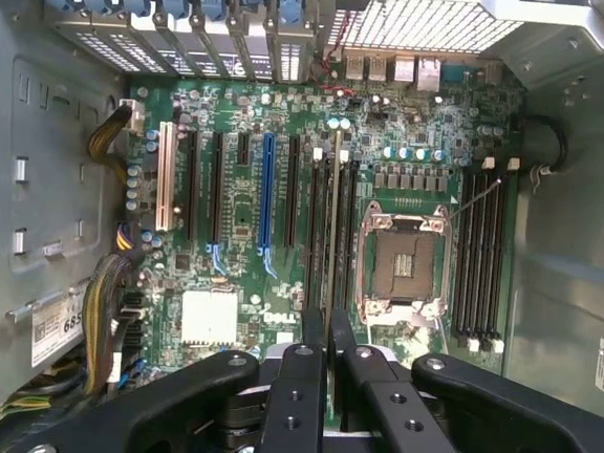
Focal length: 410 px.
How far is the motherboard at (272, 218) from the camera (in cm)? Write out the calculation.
Real span ≈ 31.7 cm
Edge pixels: (126, 218), (513, 218)
Span in pixels = 513 - 126 = 387 px
Depth = focal length · real span / span in pixels = 410 · 31.7 / 387 = 33.6 cm
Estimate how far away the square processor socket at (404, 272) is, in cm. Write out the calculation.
Real span ≈ 5.9 cm
Edge pixels: (402, 302), (407, 231)
Span in pixels = √((407 - 402)² + (302 - 231)²) = 71 px
Depth = focal length · real span / span in pixels = 410 · 5.9 / 71 = 34.1 cm
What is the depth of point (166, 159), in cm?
31.9
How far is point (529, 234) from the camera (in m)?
0.328
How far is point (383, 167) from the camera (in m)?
0.335
